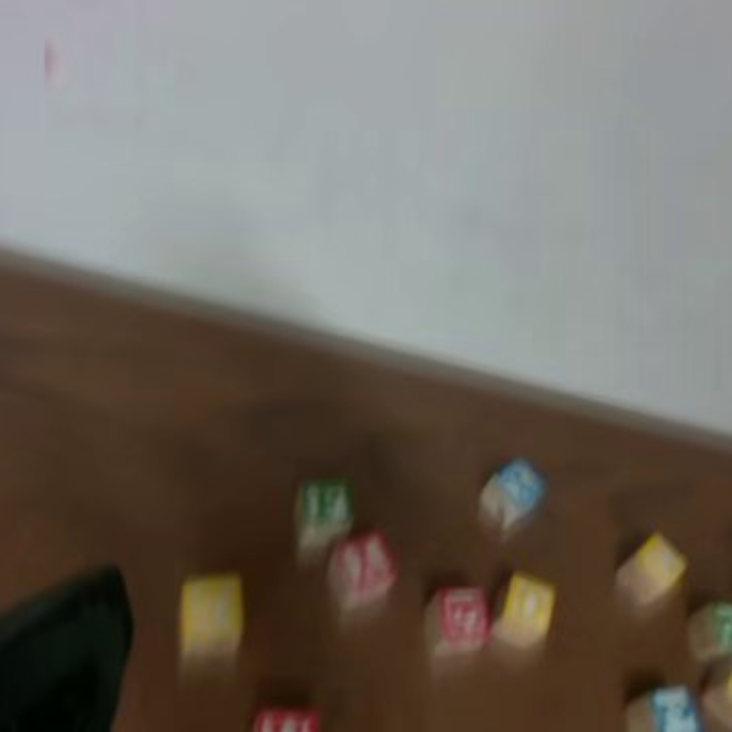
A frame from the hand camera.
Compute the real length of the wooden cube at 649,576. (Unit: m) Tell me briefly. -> Probably 0.047 meters.
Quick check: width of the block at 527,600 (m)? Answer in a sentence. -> It's about 0.032 meters across.
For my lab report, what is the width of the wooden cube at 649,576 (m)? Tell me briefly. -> Around 0.033 meters, I'd say.
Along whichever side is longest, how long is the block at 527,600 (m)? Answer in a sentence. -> My estimate is 0.045 meters.
